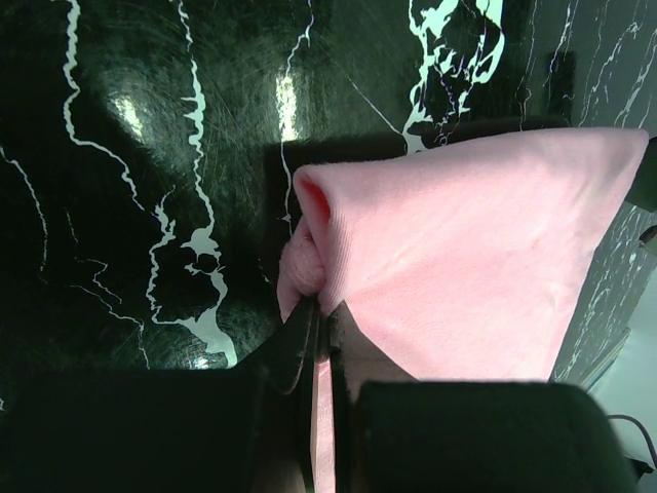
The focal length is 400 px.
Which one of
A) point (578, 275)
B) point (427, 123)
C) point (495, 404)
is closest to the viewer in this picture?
point (495, 404)

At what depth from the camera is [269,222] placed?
128 millimetres

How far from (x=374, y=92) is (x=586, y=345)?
574mm

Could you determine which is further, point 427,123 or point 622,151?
point 622,151

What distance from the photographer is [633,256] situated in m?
0.503

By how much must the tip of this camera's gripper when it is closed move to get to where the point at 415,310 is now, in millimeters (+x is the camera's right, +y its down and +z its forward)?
(38, 6, 21)

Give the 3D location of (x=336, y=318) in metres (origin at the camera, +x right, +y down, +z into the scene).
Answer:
(0.002, 0.019, 0.113)

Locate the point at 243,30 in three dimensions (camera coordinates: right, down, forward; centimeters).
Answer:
(-2.1, -5.4, 9.8)

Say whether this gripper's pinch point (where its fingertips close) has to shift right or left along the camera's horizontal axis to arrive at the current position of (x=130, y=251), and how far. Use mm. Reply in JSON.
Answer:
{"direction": "left", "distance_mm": 50}

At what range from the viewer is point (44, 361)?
0.102 meters

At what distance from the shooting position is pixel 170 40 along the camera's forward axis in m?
0.089

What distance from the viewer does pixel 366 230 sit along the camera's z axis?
0.119 m

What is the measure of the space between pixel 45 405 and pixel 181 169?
0.080 meters

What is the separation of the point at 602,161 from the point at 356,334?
18.4cm

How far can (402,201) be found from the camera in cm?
12.5

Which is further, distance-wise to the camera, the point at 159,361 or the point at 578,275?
the point at 578,275

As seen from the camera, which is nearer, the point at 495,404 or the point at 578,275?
the point at 495,404

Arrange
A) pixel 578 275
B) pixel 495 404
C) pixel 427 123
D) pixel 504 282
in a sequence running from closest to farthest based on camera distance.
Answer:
pixel 495 404 → pixel 427 123 → pixel 504 282 → pixel 578 275

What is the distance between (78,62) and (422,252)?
11.8 centimetres

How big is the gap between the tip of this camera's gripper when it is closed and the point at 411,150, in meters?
0.067

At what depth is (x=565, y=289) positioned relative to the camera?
0.849ft

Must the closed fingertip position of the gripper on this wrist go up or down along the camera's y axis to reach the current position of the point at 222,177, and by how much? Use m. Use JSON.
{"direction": "up", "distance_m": 0.040}

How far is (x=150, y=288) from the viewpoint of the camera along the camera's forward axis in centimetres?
11.2

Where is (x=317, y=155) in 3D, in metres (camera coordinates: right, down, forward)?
(-0.004, -0.030, 0.128)

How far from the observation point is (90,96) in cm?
8.4

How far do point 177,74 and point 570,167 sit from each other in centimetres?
17.5

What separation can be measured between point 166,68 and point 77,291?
5.9 cm
